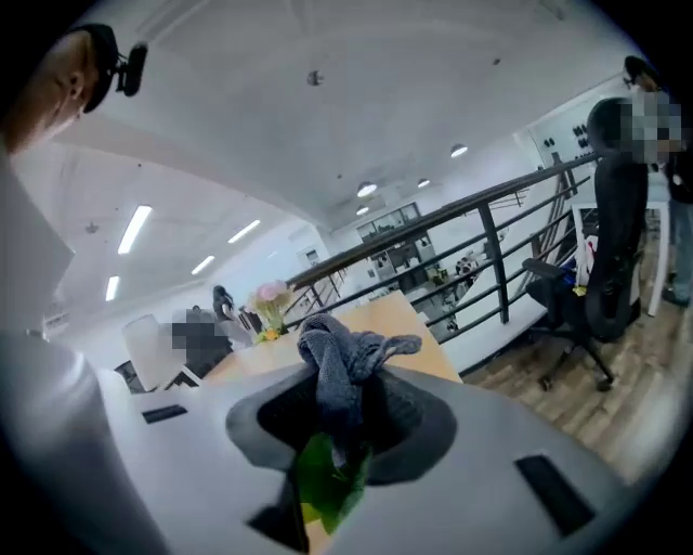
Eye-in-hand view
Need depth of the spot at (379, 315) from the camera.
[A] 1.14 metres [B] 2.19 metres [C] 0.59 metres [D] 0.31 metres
[C] 0.59 metres
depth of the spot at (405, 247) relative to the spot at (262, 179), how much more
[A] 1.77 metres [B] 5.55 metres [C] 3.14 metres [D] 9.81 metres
[B] 5.55 metres
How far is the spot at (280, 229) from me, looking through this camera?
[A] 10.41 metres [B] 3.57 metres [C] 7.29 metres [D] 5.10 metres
[D] 5.10 metres
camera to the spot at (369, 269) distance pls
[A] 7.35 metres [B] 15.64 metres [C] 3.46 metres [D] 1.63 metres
[A] 7.35 metres
